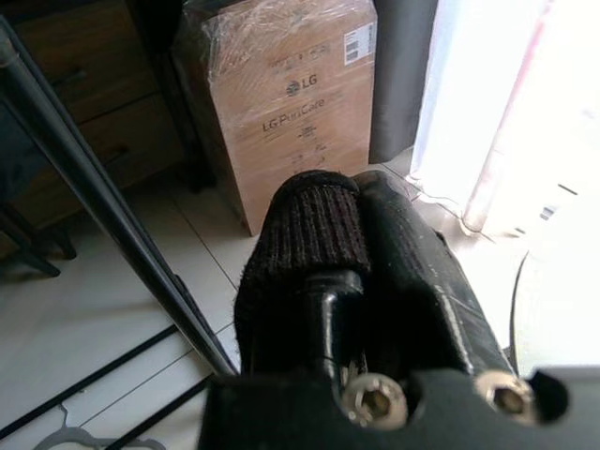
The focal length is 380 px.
Of the spot at pixel (578,290) and the spot at pixel (63,356), which one is farther from the camera?
spot at pixel (63,356)
What is the distance between the camera and the spot at pixel (464,118) in centimetres?
88.8
If I'm looking through this camera, how far away is the spot at pixel (438,211) in centimetres?
99.7
Checking: how far is the spot at pixel (563,15) from my camera right now in centimetres?
65.3
How far does the spot at pixel (268,64) lie from the point of view of this shot in centimetres?
70.8
Roughly how far is the spot at pixel (563,15) from the spot at pixel (464,118) in the actual scene in centimetres?
27.0
Where along the depth axis is the spot at pixel (406,402), counting from the camera in centimetres?
6.2
